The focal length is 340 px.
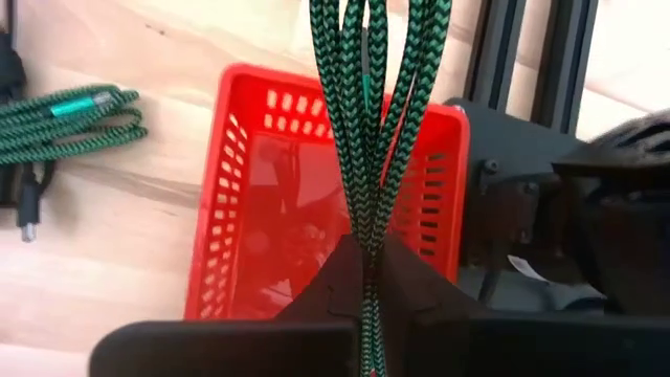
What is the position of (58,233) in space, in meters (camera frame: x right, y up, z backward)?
(-0.140, -0.021, -0.172)

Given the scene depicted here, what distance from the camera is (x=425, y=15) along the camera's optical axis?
78 millimetres

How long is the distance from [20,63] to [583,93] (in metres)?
0.34

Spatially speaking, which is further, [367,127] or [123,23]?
[123,23]

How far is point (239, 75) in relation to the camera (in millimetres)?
138

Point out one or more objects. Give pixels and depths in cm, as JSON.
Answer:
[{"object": "red plastic basket", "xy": [326, 199], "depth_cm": 19.8}]

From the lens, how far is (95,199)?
0.577 ft

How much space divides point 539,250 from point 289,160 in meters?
0.13

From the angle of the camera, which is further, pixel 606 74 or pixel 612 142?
pixel 606 74

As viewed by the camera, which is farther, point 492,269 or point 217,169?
point 492,269

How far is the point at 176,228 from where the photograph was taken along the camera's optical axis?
184 mm

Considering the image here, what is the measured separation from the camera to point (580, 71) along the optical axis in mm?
222

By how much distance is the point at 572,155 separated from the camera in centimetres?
12.4

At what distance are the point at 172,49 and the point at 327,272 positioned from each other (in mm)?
171

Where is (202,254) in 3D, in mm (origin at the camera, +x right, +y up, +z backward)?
(-51, -25, -133)

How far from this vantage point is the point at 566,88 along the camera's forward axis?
22.0 cm

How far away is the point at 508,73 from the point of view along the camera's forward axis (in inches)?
8.36

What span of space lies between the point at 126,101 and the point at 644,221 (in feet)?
0.67
